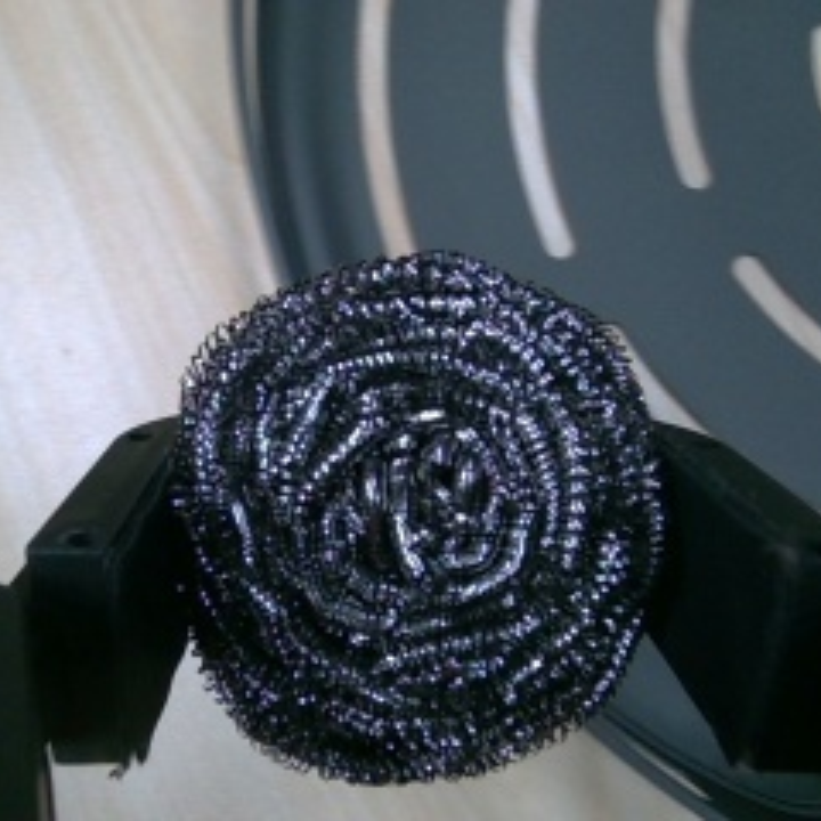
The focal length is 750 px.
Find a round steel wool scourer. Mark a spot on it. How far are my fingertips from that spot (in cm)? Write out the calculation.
Where the fingertips would meet: pixel (396, 453), depth ≈ 11.2 cm
Round steel wool scourer: pixel (415, 484), depth ≈ 7.8 cm
Forward = object depth − fingertip depth = 7.8 − 11.2 = -3.4 cm
Right of the fingertips ≈ -0.1 cm
Down from the fingertips ≈ 0.1 cm
Total distance = √(forward² + right² + down²) = √((-3.4)² + (-0.1)² + 0.1²) = 3.4 cm
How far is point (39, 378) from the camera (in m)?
0.208
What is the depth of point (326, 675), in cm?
8.0
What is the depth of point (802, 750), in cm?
6.9
